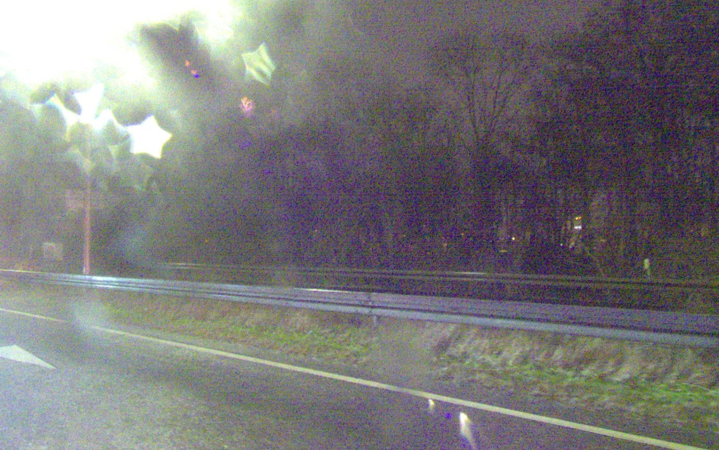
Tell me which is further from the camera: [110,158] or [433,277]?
[110,158]

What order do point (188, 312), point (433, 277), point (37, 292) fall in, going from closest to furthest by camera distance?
point (188, 312) → point (37, 292) → point (433, 277)

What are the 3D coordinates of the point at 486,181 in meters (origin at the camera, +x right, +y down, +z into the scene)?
(9.87, -3.28, 42.33)

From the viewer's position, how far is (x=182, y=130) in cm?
3813

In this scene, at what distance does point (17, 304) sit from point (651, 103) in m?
25.6

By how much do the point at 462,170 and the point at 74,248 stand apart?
3499 cm

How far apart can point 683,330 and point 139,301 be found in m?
10.0

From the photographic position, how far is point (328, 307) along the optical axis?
7.62 m

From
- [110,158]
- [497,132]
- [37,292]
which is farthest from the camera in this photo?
[110,158]

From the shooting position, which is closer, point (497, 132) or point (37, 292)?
point (37, 292)

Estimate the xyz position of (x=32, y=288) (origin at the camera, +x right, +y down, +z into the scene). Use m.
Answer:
(-9.45, 1.77, 14.42)

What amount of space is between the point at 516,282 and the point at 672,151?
1647 centimetres

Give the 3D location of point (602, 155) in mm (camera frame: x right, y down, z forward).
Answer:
(10972, -3061, 25049)

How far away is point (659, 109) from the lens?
2787 cm

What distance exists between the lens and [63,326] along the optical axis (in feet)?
29.1

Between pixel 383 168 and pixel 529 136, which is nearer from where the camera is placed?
pixel 383 168

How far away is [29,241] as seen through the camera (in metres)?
42.9

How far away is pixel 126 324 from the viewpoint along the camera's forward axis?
9030 millimetres

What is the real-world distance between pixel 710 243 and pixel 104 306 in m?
20.0

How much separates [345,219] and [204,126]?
60.3 feet

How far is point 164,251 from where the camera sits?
34368mm

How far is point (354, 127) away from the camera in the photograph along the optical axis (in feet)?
81.9

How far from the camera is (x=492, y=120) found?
139ft
